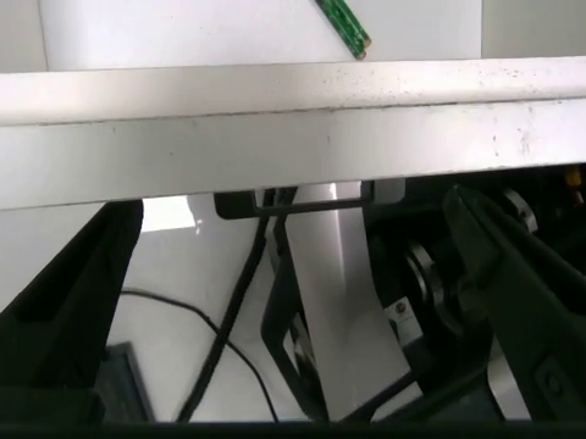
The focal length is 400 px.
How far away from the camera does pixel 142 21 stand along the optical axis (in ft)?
0.822

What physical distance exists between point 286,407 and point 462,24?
1.970 ft

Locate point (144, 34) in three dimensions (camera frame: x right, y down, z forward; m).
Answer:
(-0.094, -0.117, 0.252)

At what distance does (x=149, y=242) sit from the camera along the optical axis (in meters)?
0.599

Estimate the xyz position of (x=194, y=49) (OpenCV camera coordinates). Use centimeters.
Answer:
(-6.4, -11.0, 25.9)

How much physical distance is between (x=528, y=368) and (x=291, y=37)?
0.239 meters

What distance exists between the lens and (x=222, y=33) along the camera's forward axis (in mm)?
261

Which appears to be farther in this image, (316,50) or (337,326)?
(337,326)

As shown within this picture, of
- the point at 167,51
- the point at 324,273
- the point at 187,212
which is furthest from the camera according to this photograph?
the point at 187,212

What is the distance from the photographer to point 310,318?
0.430 metres

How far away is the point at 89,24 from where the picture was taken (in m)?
0.243

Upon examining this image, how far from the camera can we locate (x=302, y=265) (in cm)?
41.9

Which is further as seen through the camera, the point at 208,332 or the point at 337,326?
the point at 208,332

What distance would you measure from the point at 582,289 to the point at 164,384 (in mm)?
655

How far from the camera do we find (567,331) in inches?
3.41

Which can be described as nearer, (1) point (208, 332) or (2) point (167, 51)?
(2) point (167, 51)

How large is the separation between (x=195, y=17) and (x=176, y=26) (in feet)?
0.045

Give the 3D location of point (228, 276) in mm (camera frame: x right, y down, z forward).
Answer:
(-100, 89, 628)

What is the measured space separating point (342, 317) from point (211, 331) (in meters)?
0.290

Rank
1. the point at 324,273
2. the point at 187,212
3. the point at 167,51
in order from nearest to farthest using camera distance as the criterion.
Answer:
1. the point at 167,51
2. the point at 324,273
3. the point at 187,212

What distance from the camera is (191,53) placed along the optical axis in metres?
0.259

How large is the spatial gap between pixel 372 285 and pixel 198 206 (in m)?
0.301

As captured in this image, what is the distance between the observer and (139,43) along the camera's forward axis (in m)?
0.251
